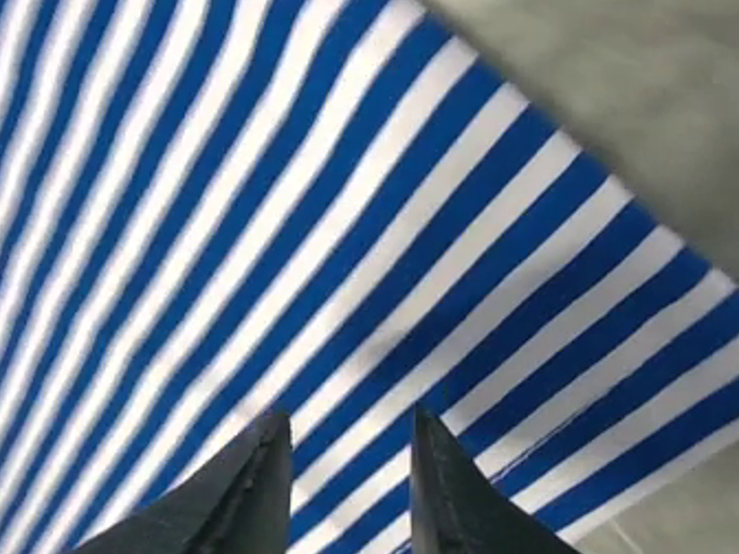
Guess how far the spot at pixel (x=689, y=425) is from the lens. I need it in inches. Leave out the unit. 5.5
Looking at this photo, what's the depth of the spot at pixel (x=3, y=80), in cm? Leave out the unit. 17.5
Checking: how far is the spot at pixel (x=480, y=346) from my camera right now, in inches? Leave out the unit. 5.9
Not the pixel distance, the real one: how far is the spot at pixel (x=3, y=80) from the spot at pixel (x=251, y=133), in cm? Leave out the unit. 5.8
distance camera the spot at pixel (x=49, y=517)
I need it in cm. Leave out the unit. 24.3
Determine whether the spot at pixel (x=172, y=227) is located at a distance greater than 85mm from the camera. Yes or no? Yes.
